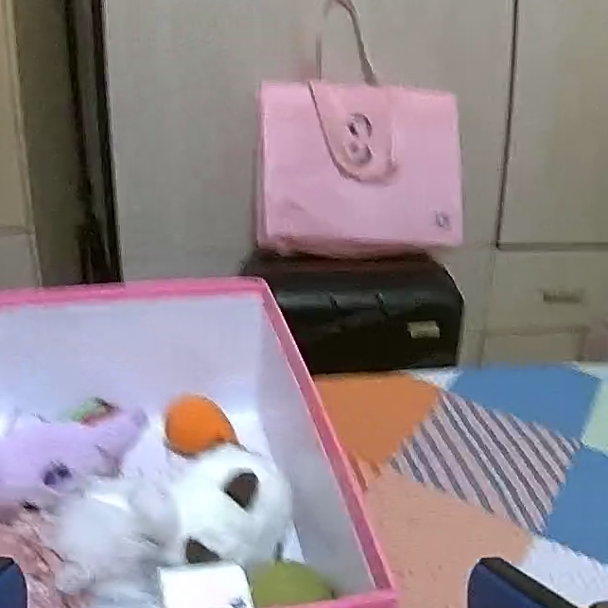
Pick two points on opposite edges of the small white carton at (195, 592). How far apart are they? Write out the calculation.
Actual span ~ 4.1 cm
Endpoints: (161, 597), (248, 585)
Span in pixels = sqrt((248 - 161)**2 + (597 - 585)**2) = 88 px
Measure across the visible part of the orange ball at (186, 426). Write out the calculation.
Actual span ~ 4.3 cm
Endpoints: (164, 433), (225, 414)
Span in pixels = sqrt((225 - 164)**2 + (433 - 414)**2) = 64 px
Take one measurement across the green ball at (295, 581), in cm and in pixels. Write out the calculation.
Actual span ~ 3.7 cm
Endpoints: (250, 587), (328, 577)
Span in pixels = sqrt((328 - 250)**2 + (587 - 577)**2) = 79 px
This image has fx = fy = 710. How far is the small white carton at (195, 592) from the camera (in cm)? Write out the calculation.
Depth = focal length * actual span / span in pixels = 710 * 4.1 / 88 = 33.1 cm
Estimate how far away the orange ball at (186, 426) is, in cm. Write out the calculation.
Depth = focal length * actual span / span in pixels = 710 * 4.3 / 64 = 47.7 cm
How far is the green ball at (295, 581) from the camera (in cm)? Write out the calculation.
Depth = focal length * actual span / span in pixels = 710 * 3.7 / 79 = 33.3 cm
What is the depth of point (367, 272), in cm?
106.9
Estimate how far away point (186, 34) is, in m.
0.99
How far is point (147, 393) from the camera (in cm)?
50.1
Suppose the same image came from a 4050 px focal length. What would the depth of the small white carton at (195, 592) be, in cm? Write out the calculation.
Depth = focal length * actual span / span in pixels = 4050 * 4.1 / 88 = 188.7 cm
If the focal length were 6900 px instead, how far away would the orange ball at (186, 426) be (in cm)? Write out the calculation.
Depth = focal length * actual span / span in pixels = 6900 * 4.3 / 64 = 463.6 cm
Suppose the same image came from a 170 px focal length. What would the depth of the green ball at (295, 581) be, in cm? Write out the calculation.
Depth = focal length * actual span / span in pixels = 170 * 3.7 / 79 = 8.0 cm
